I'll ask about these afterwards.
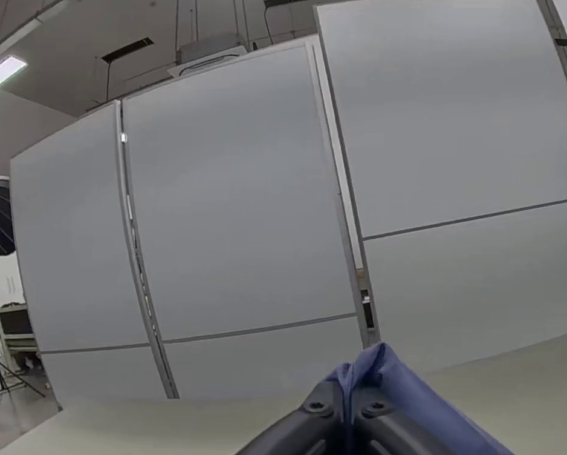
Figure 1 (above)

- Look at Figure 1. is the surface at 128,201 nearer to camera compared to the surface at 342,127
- no
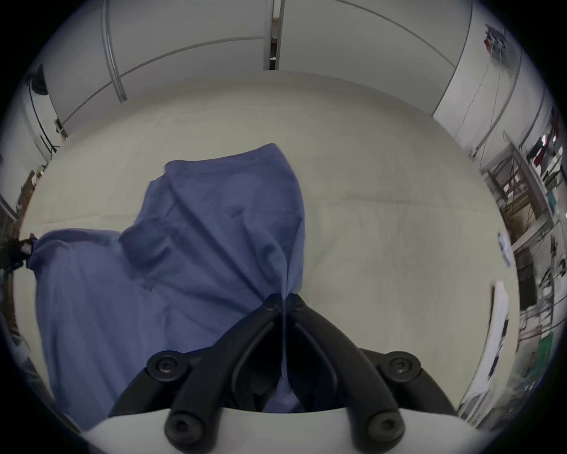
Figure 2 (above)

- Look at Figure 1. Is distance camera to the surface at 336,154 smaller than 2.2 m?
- yes
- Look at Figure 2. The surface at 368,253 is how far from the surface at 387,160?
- Somewhere around 0.27 m.
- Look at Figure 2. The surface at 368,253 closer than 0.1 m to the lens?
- no
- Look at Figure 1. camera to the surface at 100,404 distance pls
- Its depth is about 1.15 m.
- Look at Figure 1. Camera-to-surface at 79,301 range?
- I'd say 1.64 m.
